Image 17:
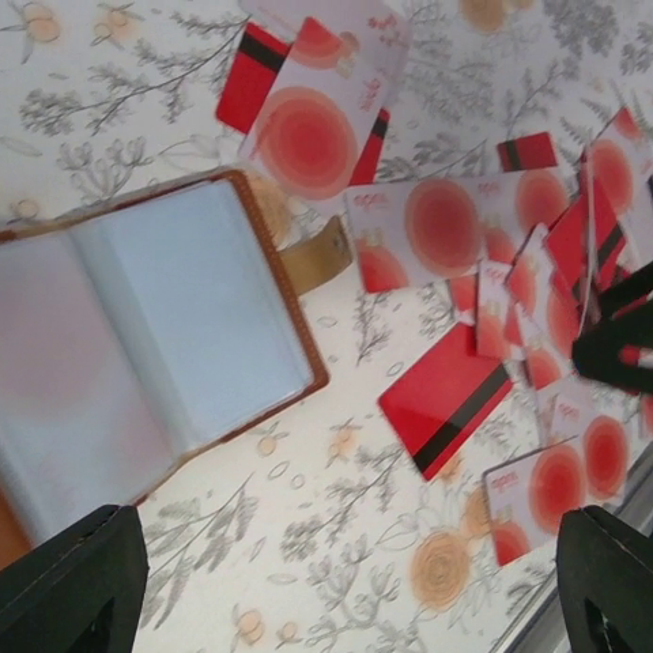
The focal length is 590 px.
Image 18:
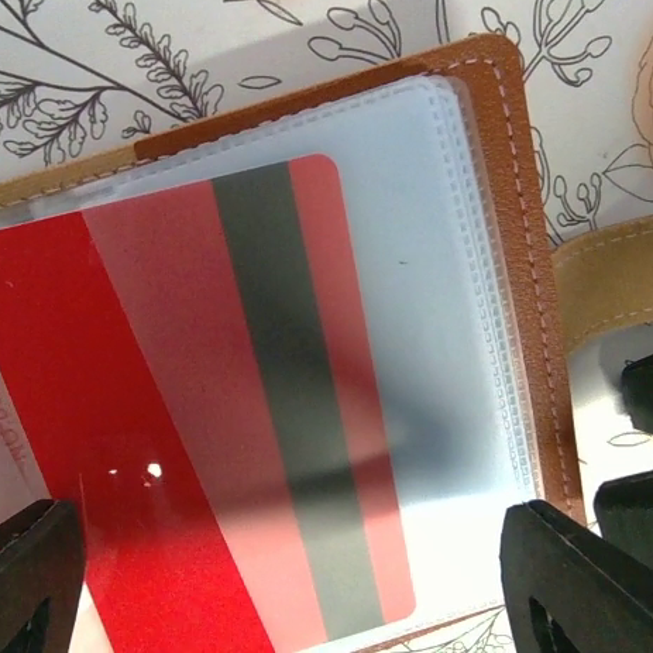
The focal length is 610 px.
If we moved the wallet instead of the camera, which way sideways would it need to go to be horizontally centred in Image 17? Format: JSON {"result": "right"}
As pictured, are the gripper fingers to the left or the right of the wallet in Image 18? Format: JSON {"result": "right"}
